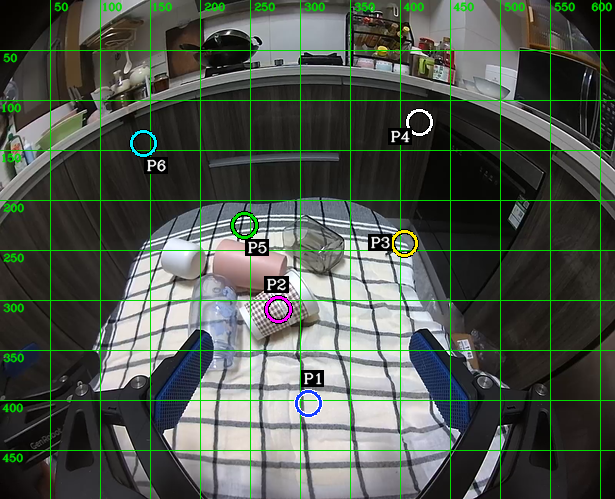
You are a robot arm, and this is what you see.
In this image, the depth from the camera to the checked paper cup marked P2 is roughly 29 centimetres.
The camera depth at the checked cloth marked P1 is 26 centimetres.
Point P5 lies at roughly 50 centimetres from the camera.
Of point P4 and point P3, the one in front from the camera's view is point P3.
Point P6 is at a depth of 81 centimetres.
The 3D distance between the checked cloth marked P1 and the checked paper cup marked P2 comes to 13 centimetres.
